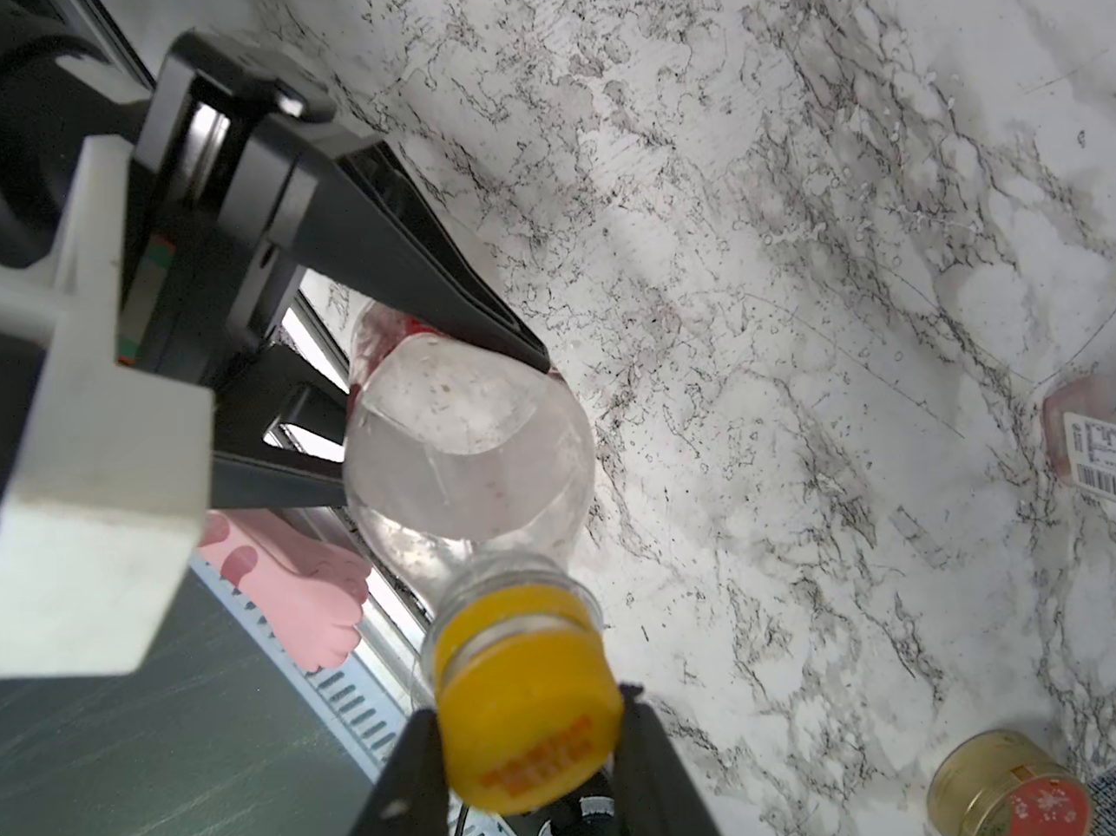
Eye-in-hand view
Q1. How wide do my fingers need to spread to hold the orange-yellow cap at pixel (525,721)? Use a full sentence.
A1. To grasp the orange-yellow cap at pixel (525,721), the gripper must open about 1 inch.

